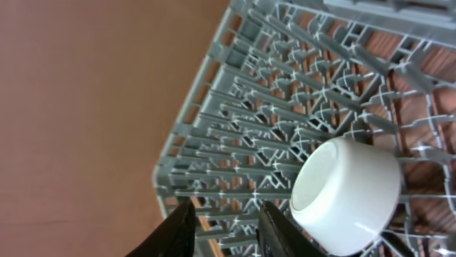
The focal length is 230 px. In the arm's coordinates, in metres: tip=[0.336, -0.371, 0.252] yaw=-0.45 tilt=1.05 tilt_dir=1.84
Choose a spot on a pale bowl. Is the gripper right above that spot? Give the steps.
Pale bowl: at (345, 196)
Where the gripper would land: (367, 204)
Error right in the picture ≈ -0.015 m
Error up in the picture ≈ 0.006 m
Picture right, in the arm's axes = (cos(yaw), sin(yaw)) = (cos(-0.45), sin(-0.45)) = (0.900, -0.435)
Picture up, in the arm's axes = (-sin(yaw), cos(yaw)) = (0.435, 0.900)
Move = error right × picture right + error up × picture up = -0.015 × (0.900, -0.435) + 0.006 × (0.435, 0.900) = (-0.011, 0.012) m
New position = tip + move = (0.336, -0.371) + (-0.011, 0.012) = (0.325, -0.359) m
Distance to move = √((-0.011)² + 0.012²) = 0.016 m
Lined up (within 0.02 m)? 0.016 < 0.02, so yes
